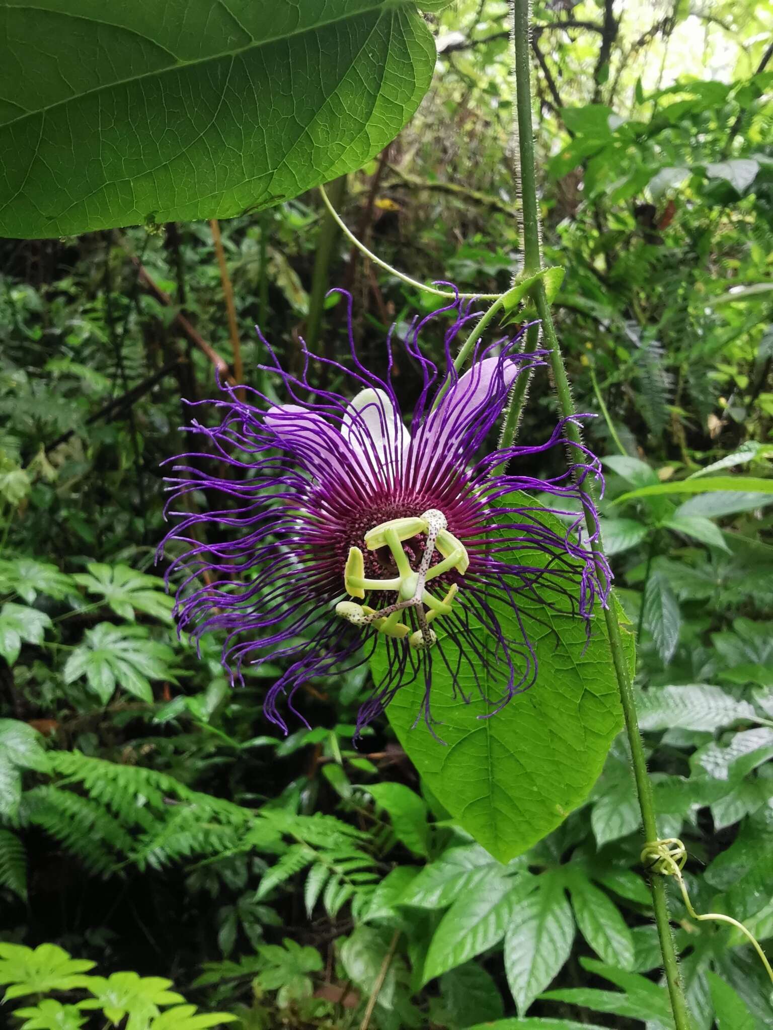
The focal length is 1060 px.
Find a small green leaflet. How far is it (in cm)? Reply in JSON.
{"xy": [538, 940], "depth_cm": 56.3}
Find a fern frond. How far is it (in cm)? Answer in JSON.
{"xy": [77, 826], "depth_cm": 75.2}
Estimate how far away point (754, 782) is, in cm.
57.1
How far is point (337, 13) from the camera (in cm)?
32.2
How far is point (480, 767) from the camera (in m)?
0.40
